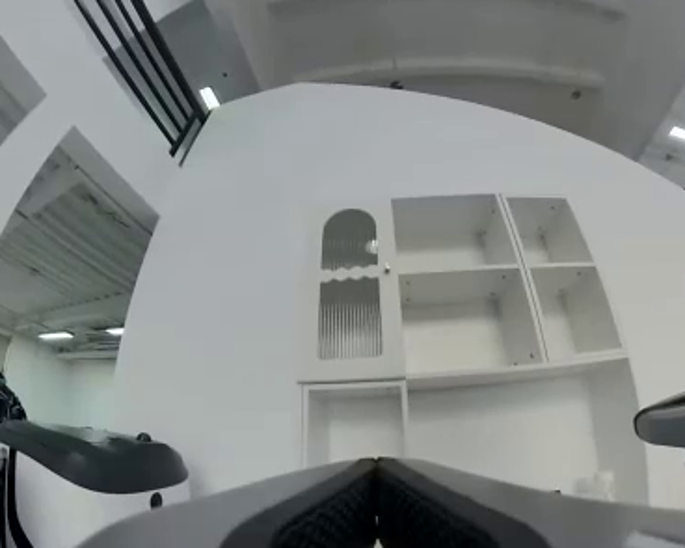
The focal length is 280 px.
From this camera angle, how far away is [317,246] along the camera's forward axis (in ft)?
3.081

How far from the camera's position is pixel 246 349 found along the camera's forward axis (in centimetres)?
108.5

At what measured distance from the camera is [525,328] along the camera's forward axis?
2.379 ft

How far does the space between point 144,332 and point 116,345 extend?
339.9 cm

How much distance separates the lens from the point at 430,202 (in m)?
0.998

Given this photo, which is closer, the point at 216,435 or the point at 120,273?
the point at 216,435

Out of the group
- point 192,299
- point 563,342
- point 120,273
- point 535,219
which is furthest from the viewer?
point 120,273

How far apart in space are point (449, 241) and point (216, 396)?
3.770ft

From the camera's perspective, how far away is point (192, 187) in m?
1.774

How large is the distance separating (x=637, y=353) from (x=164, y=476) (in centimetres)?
171.2

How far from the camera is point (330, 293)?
837 mm

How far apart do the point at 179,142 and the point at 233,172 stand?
2.899 feet

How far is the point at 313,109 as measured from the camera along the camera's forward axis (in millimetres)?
1962

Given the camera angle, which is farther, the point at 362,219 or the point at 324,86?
the point at 324,86

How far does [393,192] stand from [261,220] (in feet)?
2.186

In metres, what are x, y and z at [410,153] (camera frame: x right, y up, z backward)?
(0.356, 0.665, -1.483)

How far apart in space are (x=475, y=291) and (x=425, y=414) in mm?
463

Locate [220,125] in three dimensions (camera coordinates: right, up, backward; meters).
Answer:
(-1.000, 1.225, -2.176)

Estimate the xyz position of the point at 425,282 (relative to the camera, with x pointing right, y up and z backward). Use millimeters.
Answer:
(264, -23, -877)

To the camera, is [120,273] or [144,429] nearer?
[144,429]

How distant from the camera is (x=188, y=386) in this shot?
1.066m

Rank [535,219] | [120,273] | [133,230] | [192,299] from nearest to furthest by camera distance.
[535,219] → [192,299] → [133,230] → [120,273]

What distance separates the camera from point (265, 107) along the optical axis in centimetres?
215.6
